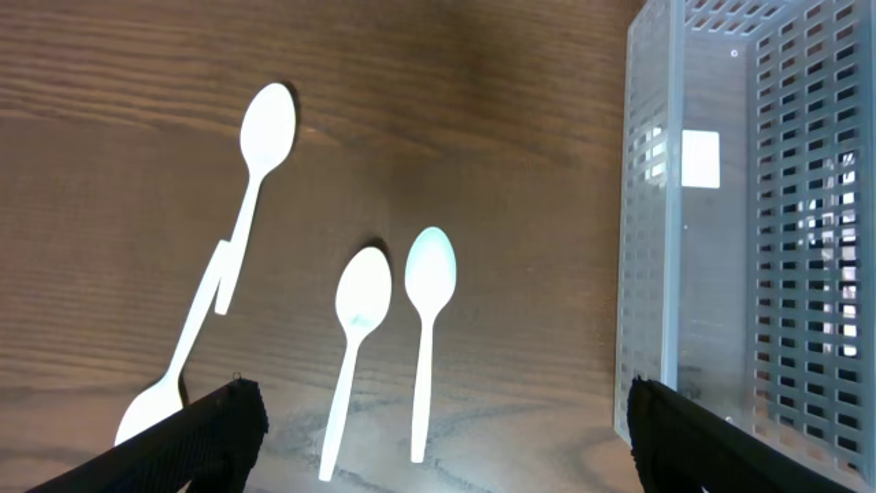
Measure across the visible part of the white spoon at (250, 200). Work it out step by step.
True size ≈ 17.1 cm
Opposite edges: (222, 314), (279, 84)
Size in pixels = √((279 - 222)² + (314 - 84)²) = 237 px
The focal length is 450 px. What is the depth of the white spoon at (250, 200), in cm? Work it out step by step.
Depth = focal length · true size / size in pixels = 450 · 17.1 / 237 = 32.5 cm
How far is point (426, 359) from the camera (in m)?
0.326
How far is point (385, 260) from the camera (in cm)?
31.7
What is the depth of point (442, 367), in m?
0.326
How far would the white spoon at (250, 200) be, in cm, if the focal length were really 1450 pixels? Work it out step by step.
Depth = focal length · true size / size in pixels = 1450 · 17.1 / 237 = 104.6 cm
